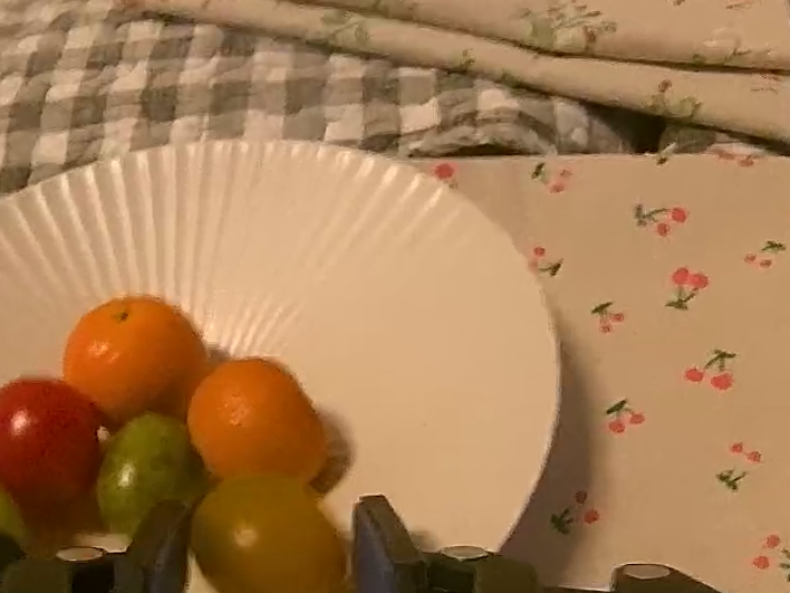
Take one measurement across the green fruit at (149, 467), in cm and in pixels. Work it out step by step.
Physical size ≈ 2.8 cm
Edge pixels: (97, 497), (191, 444)
Apparent size = √((191 − 97)² + (497 − 444)²) = 108 px
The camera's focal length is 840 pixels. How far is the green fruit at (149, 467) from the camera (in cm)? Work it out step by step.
Distance = focal length × physical size / apparent size = 840 × 2.8 / 108 = 21.8 cm
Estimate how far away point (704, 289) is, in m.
0.239
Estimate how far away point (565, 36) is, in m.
0.310
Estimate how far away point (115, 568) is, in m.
0.103
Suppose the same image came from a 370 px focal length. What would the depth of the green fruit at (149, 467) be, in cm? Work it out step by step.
Distance = focal length × physical size / apparent size = 370 × 2.8 / 108 = 9.6 cm
